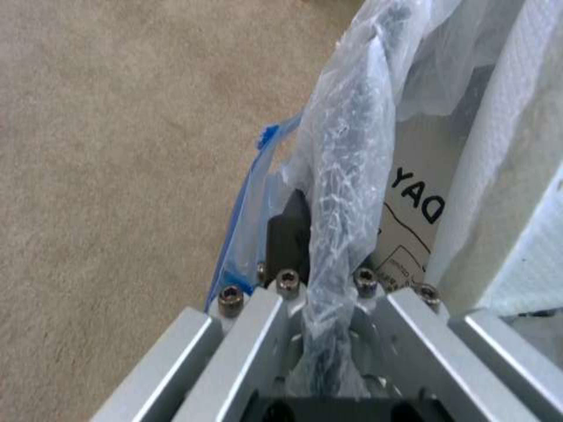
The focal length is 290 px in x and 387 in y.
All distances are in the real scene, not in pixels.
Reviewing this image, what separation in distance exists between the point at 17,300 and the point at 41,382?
79 millimetres

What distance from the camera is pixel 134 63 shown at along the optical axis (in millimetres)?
503

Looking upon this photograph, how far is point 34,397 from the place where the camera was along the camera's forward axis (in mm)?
296

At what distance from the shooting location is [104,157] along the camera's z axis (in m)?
0.420

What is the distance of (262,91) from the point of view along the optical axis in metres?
0.562

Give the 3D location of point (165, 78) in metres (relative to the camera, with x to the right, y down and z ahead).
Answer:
(-0.208, -0.180, 0.508)

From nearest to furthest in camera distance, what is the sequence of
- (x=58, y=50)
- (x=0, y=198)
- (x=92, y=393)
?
(x=92, y=393) → (x=0, y=198) → (x=58, y=50)

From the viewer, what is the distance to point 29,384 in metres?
0.299

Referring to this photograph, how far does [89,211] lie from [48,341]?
0.129 meters

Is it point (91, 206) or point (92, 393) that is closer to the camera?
point (92, 393)

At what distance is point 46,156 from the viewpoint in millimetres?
397

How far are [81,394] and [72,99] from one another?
1.084 ft

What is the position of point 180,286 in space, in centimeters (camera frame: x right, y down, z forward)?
(-13.4, 7.4, 37.9)

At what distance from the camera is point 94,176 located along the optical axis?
1.325 feet

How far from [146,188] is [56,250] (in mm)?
123

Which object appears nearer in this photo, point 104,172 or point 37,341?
point 37,341

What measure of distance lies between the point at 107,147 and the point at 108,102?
0.070 meters

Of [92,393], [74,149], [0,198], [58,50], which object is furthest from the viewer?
[58,50]

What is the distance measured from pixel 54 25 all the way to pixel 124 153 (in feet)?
0.786

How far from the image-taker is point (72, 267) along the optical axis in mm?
352

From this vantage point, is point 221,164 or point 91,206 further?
point 221,164

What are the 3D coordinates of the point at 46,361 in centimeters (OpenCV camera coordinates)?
(-25.8, 12.3, 31.0)

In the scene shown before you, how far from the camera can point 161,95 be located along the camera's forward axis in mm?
491
